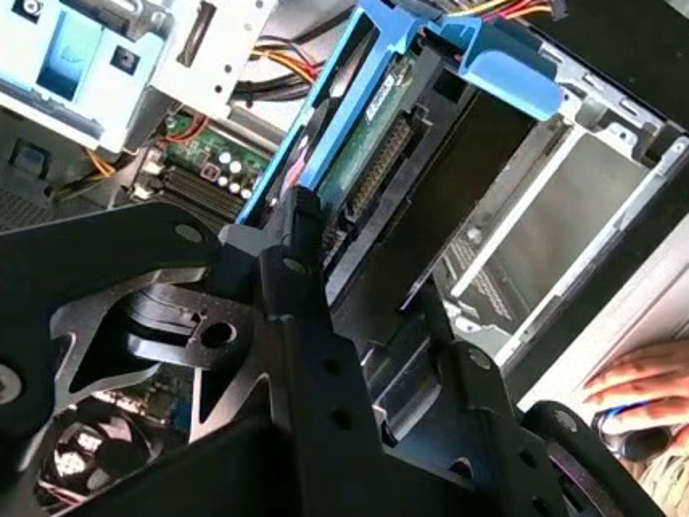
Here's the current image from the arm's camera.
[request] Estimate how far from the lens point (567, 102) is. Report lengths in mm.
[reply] approx. 304 mm
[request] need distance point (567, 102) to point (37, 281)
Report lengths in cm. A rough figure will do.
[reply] approx. 27 cm
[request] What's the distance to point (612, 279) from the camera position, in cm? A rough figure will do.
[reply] approx. 33 cm
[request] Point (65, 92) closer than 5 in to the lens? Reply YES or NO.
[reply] NO
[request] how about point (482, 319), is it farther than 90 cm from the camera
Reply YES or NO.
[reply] NO
